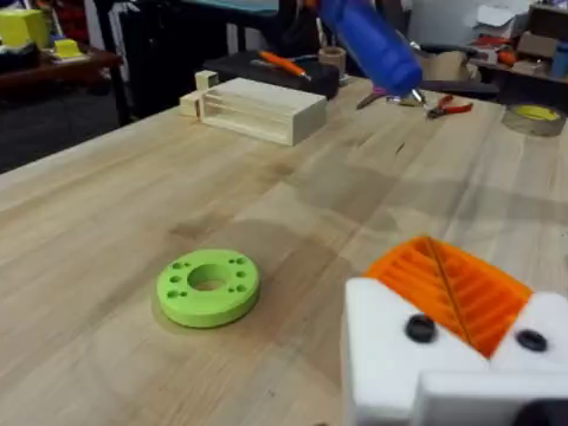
Q1. I need the length of the wooden box at <277, 114>.
A: 12.0cm
B: 6.9cm
C: 20.8cm
D: 36.0cm
A1. C

Q2. Which one is more distant from the lens: the wooden box at <277, 114> or the lime-green disc at <206, 285>?
A: the lime-green disc
B: the wooden box
A2. B

Q3. Determine whether the lime-green disc at <206, 285> is narrower than 10cm.
A: Yes
B: No
A3. A

